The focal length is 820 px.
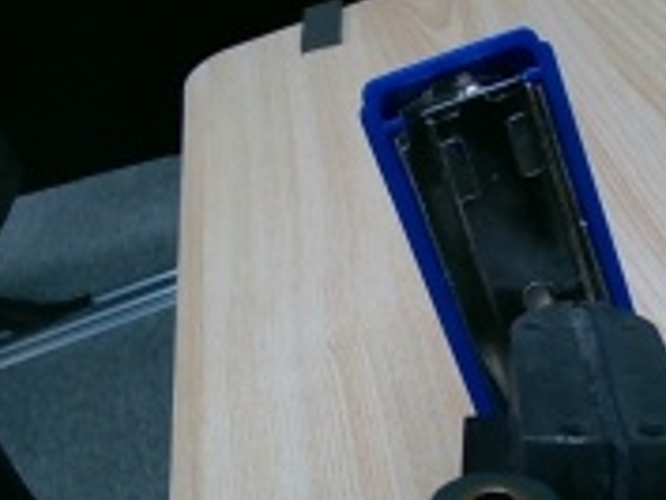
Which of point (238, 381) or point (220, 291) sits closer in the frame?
point (238, 381)

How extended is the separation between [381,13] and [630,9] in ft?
0.42

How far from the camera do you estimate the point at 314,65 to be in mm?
402

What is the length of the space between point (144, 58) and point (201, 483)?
0.77 meters

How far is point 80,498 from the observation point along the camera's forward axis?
1.15 metres

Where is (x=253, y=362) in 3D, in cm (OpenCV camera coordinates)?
(-2.3, 3.5, 26.2)

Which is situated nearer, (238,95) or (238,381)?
(238,381)

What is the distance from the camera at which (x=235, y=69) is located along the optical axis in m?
0.43

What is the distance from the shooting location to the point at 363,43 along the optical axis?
1.320 ft

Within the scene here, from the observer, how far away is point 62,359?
1398 millimetres

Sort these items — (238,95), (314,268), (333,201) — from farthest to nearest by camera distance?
(238,95)
(333,201)
(314,268)

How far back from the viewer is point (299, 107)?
37.7 centimetres

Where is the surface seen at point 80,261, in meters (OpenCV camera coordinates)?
(-0.440, 0.025, 1.603)

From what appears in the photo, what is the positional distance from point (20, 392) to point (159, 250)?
33.0 cm

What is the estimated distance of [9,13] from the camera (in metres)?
0.89

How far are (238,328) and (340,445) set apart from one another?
68mm

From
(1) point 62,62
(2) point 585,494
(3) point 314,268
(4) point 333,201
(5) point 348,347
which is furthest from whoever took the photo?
(1) point 62,62

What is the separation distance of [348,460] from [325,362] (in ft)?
0.13

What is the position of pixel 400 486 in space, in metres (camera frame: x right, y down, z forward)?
(0.017, 0.060, 0.205)

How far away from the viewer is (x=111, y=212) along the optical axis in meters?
1.70

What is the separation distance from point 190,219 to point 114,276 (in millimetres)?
1228

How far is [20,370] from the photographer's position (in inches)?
55.69

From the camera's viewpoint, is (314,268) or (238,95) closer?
(314,268)
